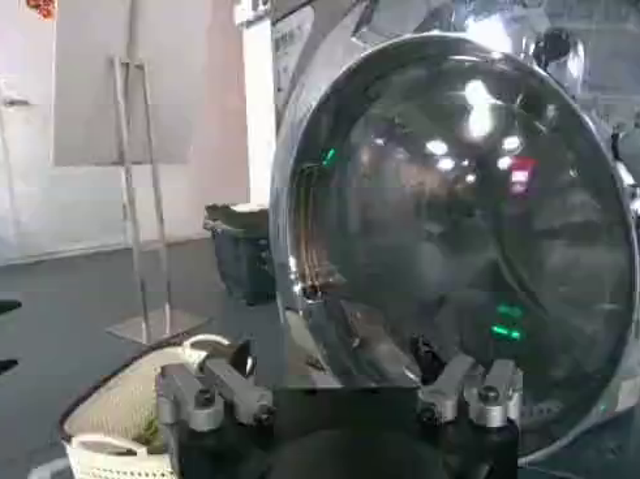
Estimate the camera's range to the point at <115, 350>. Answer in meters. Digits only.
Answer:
1.427
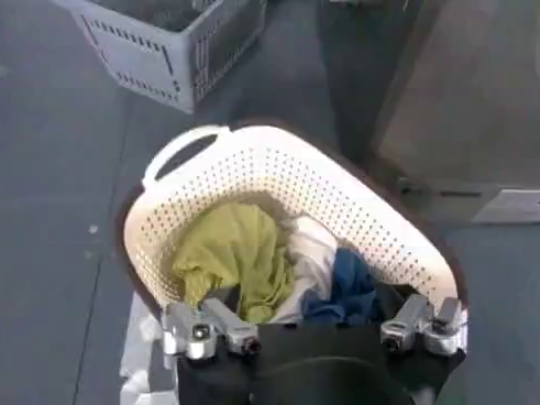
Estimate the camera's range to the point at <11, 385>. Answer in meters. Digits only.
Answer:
0.479
